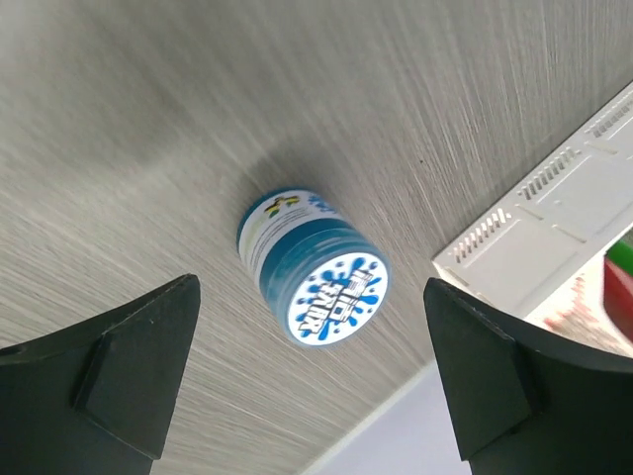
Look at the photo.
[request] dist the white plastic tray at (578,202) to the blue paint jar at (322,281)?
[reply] 23.8 centimeters.
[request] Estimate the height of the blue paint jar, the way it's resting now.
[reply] 7.2 centimeters.
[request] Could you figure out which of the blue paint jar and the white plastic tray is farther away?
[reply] The white plastic tray.
